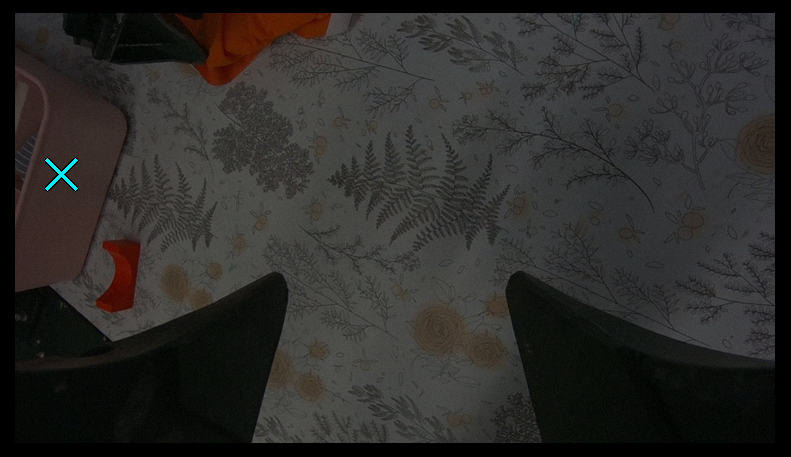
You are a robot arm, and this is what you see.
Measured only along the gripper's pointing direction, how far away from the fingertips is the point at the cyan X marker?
approx. 20.7 cm

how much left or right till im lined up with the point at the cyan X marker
left by 33.6 cm

